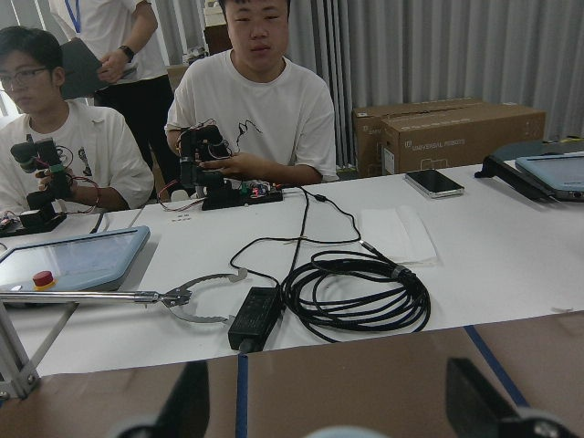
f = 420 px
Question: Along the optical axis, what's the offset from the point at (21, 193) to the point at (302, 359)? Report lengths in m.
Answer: -0.91 metres

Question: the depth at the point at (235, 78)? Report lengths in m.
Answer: 1.29 metres

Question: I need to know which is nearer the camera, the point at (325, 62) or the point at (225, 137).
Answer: the point at (225, 137)

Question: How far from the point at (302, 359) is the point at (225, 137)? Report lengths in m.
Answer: 1.02 metres

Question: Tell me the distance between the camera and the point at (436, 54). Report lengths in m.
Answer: 3.17 metres

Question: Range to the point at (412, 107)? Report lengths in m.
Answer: 3.14 metres

